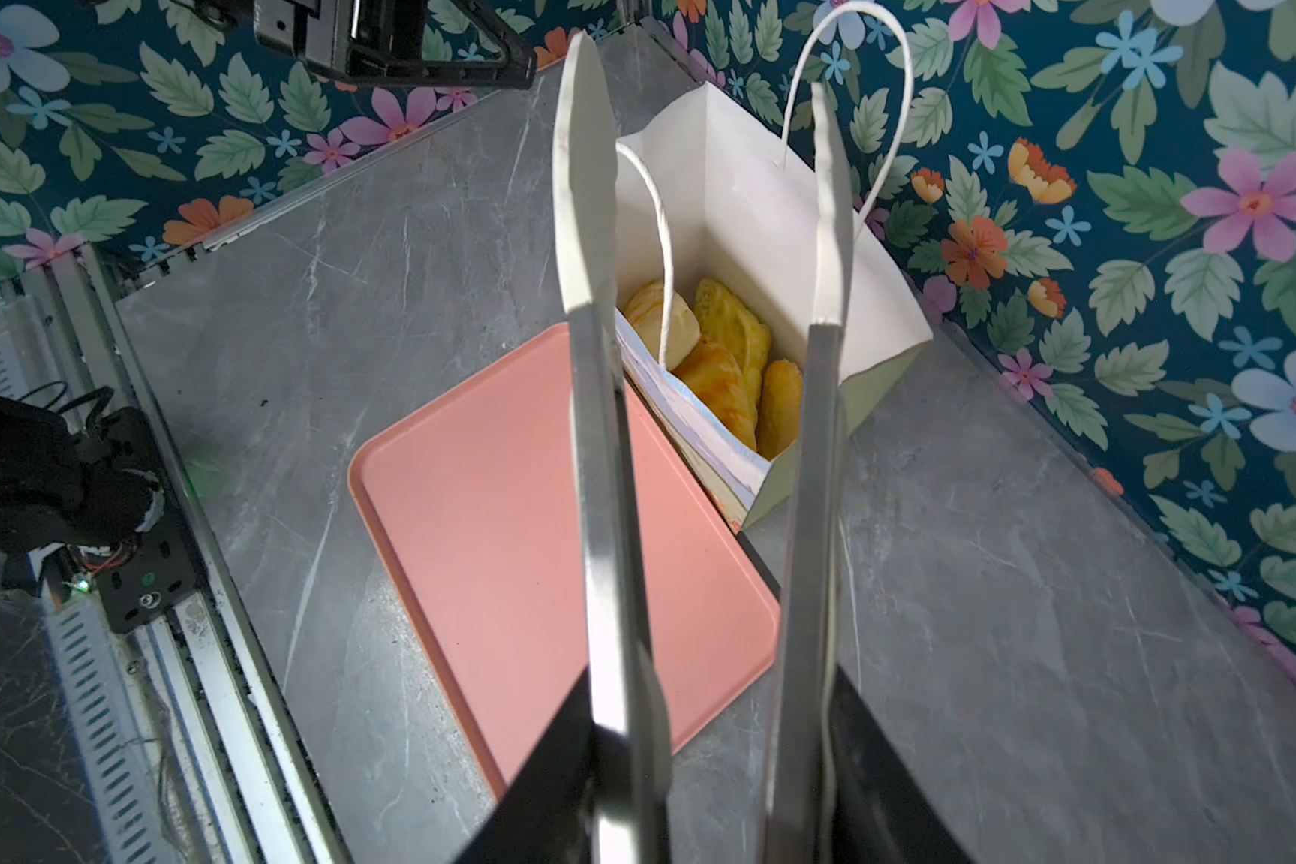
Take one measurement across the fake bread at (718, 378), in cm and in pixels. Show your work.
Actual size ≈ 7.8 cm
Endpoints: (692, 351), (757, 419)
Apparent size = √((757 - 692)² + (419 - 351)²) = 94 px
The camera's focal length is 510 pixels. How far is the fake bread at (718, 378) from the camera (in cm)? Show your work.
Distance from the camera = focal length · actual size / apparent size = 510 · 7.8 / 94 = 42.3 cm
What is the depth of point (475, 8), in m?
0.226
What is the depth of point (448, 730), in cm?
42.5
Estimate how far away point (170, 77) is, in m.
0.520
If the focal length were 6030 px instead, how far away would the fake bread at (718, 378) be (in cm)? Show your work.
Distance from the camera = focal length · actual size / apparent size = 6030 · 7.8 / 94 = 500.4 cm
